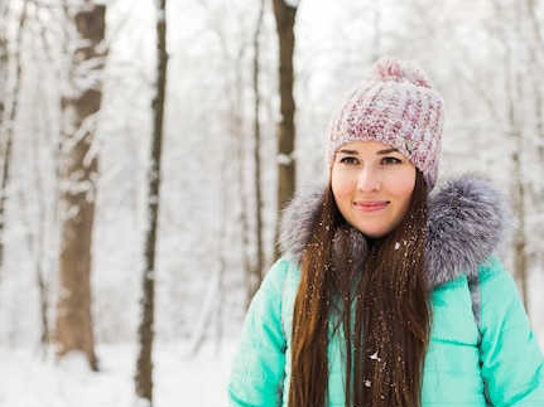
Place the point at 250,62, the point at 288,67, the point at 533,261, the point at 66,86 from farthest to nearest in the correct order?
the point at 533,261
the point at 250,62
the point at 66,86
the point at 288,67

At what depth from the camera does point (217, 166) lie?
35847 mm

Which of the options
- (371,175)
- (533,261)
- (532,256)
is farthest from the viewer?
(533,261)

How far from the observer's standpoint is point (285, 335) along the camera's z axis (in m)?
1.91

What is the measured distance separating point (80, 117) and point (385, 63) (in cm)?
998

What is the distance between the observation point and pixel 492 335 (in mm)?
1741

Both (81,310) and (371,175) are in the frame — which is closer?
(371,175)

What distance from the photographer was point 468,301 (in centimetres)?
177

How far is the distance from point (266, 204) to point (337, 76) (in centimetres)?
1443

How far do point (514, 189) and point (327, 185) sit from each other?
64.6ft

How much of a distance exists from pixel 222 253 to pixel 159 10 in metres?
12.0

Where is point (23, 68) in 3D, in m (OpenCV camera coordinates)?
(-6.51, -3.54, 17.58)

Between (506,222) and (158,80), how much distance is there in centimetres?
699

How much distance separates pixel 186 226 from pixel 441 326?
107 ft

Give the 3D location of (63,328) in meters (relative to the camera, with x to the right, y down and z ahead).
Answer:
(-3.58, 2.15, 11.64)

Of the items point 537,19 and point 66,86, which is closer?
point 66,86

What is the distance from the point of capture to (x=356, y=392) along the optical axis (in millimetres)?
1750

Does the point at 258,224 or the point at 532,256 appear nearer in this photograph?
the point at 258,224

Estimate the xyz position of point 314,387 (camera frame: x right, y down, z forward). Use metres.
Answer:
(0.11, 0.48, 1.78)

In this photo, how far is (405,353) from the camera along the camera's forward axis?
67.8 inches

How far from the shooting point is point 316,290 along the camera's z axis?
1843 millimetres

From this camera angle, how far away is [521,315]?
1.76 metres

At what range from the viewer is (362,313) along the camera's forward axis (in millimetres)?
1815
